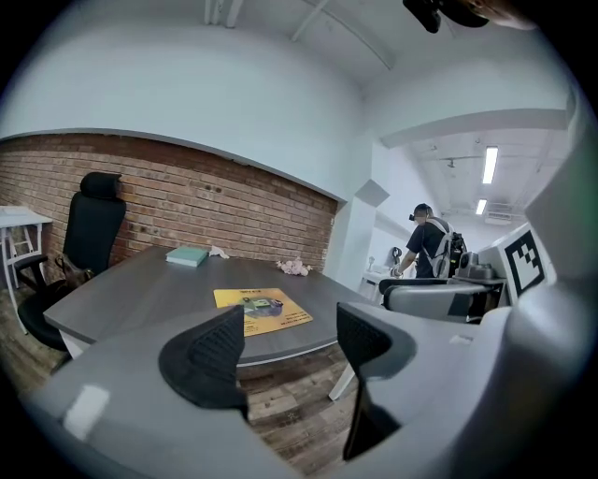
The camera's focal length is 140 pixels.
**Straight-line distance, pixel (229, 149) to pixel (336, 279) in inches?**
52.4 inches.

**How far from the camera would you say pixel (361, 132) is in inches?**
49.1 inches.

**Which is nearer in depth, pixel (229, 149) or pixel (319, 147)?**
Pixel (229, 149).

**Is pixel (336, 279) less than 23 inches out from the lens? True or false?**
False.

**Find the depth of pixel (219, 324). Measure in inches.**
2.4 inches.

